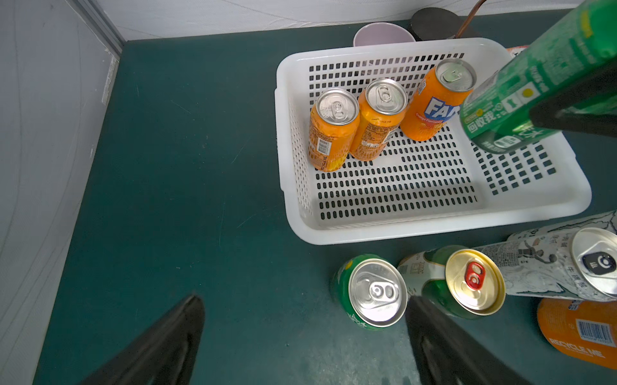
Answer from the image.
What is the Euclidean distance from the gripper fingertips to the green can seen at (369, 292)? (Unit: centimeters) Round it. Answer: Approx. 13 centimeters.
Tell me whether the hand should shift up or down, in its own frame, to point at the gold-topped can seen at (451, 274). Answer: Down.
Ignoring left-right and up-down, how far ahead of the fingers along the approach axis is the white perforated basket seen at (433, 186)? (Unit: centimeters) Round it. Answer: Approx. 25 centimeters.
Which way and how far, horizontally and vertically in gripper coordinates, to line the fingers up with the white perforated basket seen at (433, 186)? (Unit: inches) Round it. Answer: Right 8 inches and down 3 inches.
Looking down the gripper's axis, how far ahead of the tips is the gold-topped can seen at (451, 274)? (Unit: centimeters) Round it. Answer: Approx. 9 centimeters.
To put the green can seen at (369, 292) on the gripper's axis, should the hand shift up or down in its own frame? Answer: Down.
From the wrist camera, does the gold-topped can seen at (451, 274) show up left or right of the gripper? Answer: Right.
